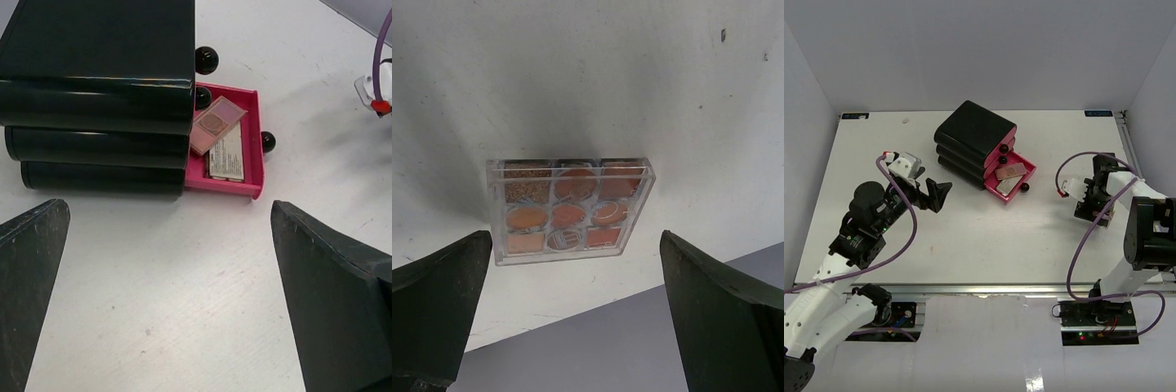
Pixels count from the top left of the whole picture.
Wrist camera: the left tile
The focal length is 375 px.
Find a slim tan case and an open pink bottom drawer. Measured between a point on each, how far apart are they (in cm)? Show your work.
Slim tan case: at (228, 156), depth ≈ 49.7 cm
Open pink bottom drawer: at (252, 152), depth ≈ 50.1 cm
Difference across the image ≈ 3.4 cm
Depth difference = 50.1 - 49.7 = 0.4 cm
Straight-line distance = √(difference across the image² + depth difference²) = √(3.4² + 0.4²) = 3.4 cm
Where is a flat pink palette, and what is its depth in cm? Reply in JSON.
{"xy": [217, 119], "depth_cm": 52.0}
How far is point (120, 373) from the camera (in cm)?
36.3
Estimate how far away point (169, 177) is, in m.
0.434
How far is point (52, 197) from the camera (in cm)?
47.1
